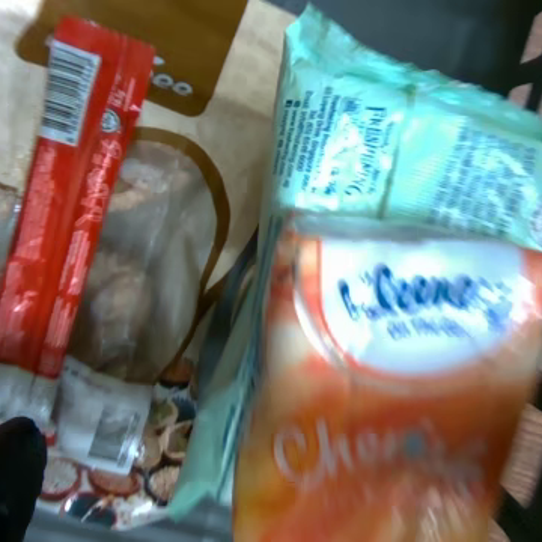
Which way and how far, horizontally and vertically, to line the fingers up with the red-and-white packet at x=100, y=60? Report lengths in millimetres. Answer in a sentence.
Depth aside, aligning with the red-and-white packet at x=100, y=60 needs a move of 68 millimetres to the left and 64 millimetres up.

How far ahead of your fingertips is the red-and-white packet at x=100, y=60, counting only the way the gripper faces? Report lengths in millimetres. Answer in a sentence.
The axial distance from the jaws to the red-and-white packet at x=100, y=60 is 112 millimetres.

